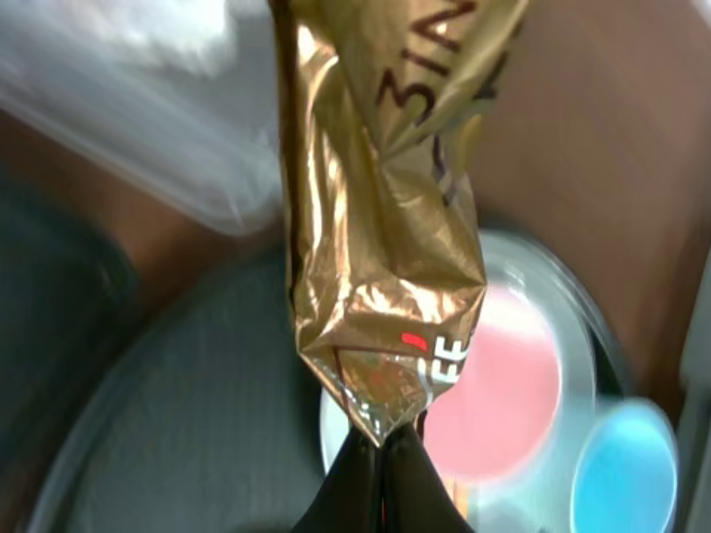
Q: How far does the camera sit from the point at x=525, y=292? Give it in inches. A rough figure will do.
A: 12 inches.
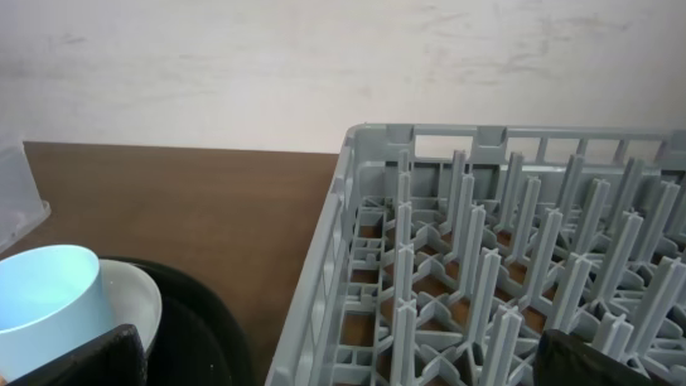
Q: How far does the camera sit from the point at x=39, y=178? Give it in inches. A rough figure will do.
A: 23 inches.
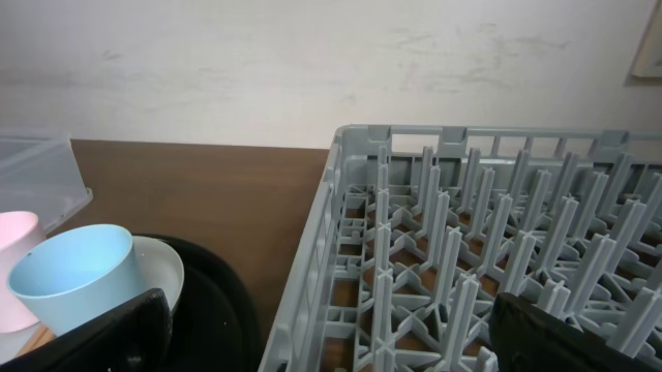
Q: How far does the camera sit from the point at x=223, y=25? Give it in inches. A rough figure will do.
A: 22 inches.
